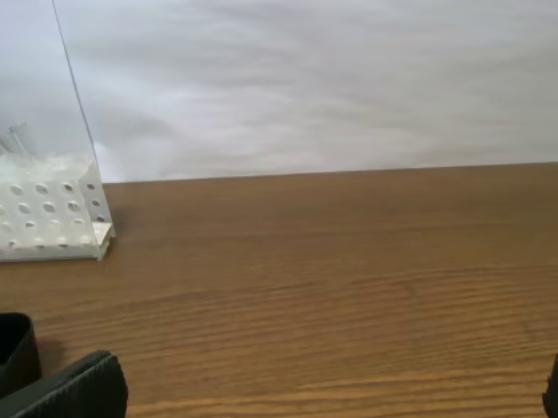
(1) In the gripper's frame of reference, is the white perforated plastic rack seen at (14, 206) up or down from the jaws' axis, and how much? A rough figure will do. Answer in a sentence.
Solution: The TCP, moving up or down in the tool frame to center on the white perforated plastic rack seen at (14, 206), needs to go 0.09 m down.
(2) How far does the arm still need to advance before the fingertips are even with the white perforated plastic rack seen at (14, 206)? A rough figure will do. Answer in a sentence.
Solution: Counting only the direction the gripper points, the white perforated plastic rack is ahead of the jaw tips by 0.30 m.
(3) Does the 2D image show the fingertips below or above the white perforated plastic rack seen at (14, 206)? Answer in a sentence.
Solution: The fingertips appear below the white perforated plastic rack seen at (14, 206) in the 2D image.
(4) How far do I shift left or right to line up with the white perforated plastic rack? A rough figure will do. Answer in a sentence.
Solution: The side-to-side move that centers the gripper on the white perforated plastic rack is 0.31 m left.
